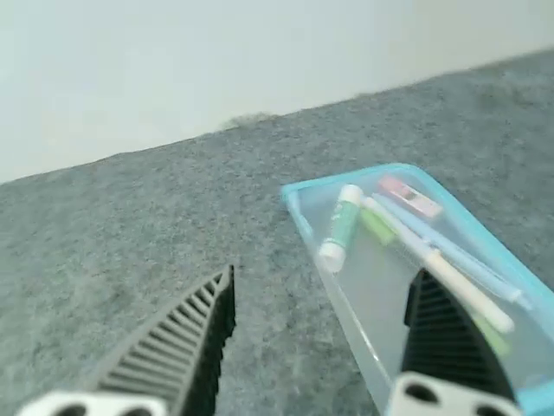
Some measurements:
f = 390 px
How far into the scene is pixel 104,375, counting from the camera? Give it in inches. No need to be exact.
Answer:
Roughly 3 in.
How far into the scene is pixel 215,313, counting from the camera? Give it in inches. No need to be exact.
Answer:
Roughly 4 in.
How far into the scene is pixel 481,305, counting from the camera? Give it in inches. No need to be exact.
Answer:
Roughly 10 in.
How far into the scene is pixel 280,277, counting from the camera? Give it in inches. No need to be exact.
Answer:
Roughly 12 in.
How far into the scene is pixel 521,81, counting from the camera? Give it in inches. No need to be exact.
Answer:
Roughly 20 in.
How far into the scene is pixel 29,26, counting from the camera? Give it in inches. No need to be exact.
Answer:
Roughly 16 in.
